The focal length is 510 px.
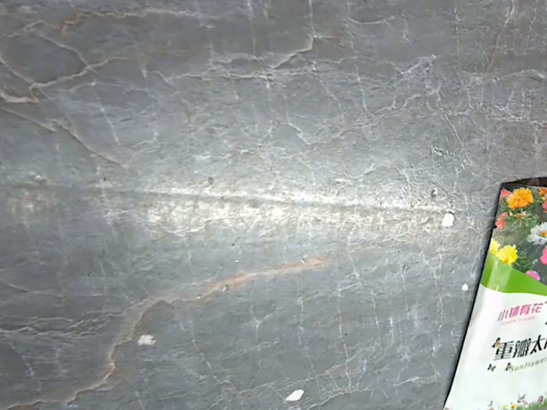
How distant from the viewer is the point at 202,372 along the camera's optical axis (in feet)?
0.861

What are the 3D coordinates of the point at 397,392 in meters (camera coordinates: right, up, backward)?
(0.072, -0.099, -0.289)

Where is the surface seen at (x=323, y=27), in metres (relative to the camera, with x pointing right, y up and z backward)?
(0.020, 0.064, -0.192)

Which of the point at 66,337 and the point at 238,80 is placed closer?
the point at 238,80

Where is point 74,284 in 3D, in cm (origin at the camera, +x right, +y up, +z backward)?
(-7.3, -2.8, -23.3)

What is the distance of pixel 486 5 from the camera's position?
0.191 metres

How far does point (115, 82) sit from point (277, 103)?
0.056 meters

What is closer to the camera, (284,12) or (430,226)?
(284,12)

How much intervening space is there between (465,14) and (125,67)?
13.0cm

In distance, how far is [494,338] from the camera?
274mm

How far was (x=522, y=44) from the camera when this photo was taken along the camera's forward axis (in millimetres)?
200

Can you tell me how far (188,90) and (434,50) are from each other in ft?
0.320

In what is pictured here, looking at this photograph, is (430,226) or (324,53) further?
(430,226)

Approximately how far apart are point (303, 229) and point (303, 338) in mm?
59

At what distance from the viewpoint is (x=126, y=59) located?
0.193 m

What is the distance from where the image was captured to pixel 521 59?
8.00 inches

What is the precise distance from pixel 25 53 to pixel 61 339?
0.364 feet

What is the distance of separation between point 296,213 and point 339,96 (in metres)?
0.052

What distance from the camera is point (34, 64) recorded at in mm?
192

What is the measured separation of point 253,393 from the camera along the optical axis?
0.894 feet

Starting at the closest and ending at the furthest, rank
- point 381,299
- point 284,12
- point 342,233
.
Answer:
point 284,12 < point 342,233 < point 381,299

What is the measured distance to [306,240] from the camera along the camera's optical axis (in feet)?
0.772

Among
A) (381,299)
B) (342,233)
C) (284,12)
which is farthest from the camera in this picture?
(381,299)
